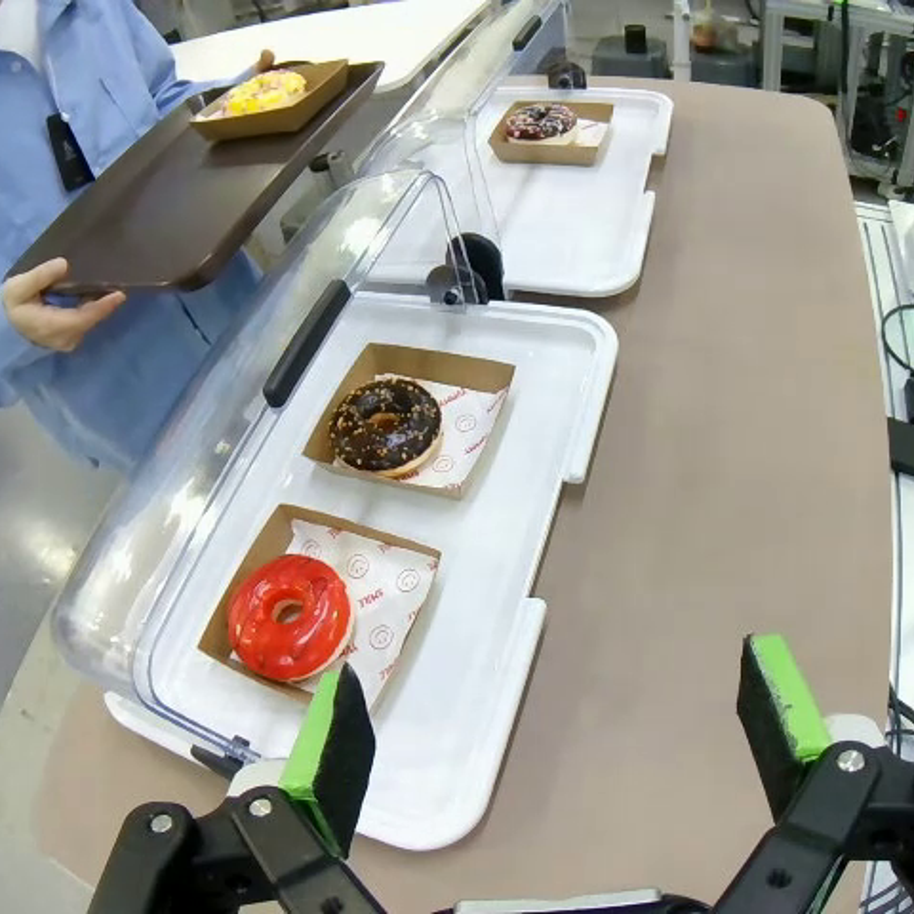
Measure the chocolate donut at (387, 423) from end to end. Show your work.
Real size ≈ 8.9 cm
Edge pixels: (330, 427), (438, 427)
Size in the image = 438 - 330 = 108 px
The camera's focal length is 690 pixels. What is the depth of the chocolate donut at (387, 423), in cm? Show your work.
Distance = focal length · real size / size in the image = 690 · 8.9 / 108 = 56.9 cm
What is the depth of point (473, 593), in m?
0.480
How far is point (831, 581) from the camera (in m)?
0.452
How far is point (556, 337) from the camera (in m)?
0.604
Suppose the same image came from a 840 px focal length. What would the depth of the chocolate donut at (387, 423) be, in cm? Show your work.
Distance = focal length · real size / size in the image = 840 · 8.9 / 108 = 69.2 cm
